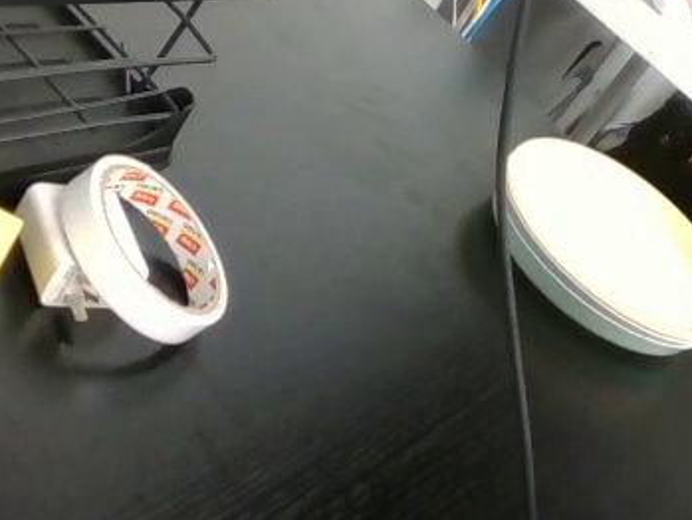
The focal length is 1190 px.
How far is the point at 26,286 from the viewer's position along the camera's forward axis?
22.38 inches

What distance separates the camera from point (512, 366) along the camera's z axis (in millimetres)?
739

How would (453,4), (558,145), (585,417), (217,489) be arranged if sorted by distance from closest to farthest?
(217,489), (585,417), (558,145), (453,4)

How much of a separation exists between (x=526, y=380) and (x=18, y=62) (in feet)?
1.173

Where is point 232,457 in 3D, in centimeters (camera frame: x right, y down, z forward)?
(-5.2, 9.1, 55.7)

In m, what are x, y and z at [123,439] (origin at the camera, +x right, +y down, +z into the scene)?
(-0.097, 0.079, 0.531)

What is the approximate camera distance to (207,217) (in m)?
0.687

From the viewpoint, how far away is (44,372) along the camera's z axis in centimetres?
53.7

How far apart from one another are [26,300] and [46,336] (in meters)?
0.023

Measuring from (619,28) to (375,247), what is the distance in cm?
59.2

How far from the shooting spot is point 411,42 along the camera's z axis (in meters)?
1.037

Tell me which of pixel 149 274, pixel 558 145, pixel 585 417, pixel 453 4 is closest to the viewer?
pixel 149 274

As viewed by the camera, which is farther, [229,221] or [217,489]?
[229,221]

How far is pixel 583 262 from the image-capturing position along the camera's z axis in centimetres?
85.3

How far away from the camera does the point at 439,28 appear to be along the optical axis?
109.4 cm

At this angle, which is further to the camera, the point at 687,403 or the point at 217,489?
the point at 687,403

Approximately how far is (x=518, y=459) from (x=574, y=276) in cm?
18.1

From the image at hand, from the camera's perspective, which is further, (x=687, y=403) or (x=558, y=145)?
(x=558, y=145)

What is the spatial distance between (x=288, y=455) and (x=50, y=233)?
0.155 meters

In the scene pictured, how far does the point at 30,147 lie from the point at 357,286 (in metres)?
0.204

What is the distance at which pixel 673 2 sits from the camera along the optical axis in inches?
49.22

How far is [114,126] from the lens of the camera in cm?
69.0

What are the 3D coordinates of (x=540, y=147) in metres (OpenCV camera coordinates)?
(0.156, -0.090, 0.957)
